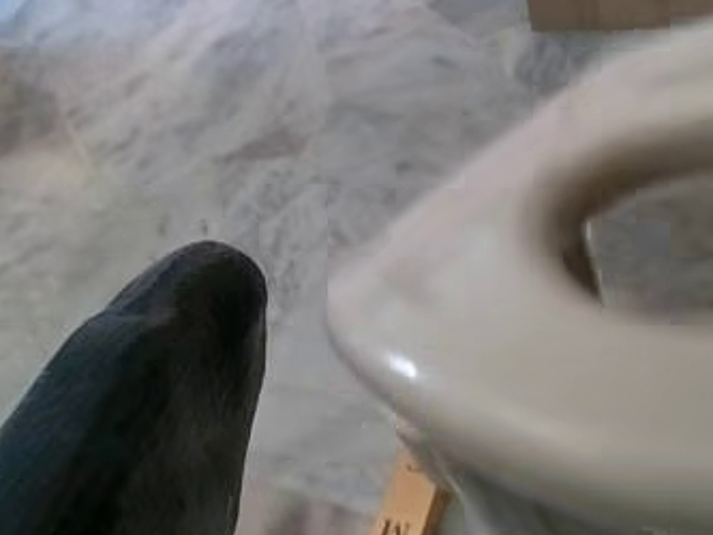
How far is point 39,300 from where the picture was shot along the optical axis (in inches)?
47.92

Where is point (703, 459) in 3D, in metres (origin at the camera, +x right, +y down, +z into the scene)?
(0.032, 0.018, 0.076)

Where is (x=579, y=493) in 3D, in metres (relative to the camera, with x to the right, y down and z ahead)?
(0.021, 0.021, 0.080)

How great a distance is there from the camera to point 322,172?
1.212 m

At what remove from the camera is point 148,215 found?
4.147 feet

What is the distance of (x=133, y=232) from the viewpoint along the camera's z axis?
1.249 metres

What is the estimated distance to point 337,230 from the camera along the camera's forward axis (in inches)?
44.39

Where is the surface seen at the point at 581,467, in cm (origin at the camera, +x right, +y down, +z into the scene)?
(2.1, 1.9, 7.9)

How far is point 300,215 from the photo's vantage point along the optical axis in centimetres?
116.7

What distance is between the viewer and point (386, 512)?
81.8 centimetres

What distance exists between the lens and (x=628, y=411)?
7.9 centimetres

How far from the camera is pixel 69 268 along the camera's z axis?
4.073 feet
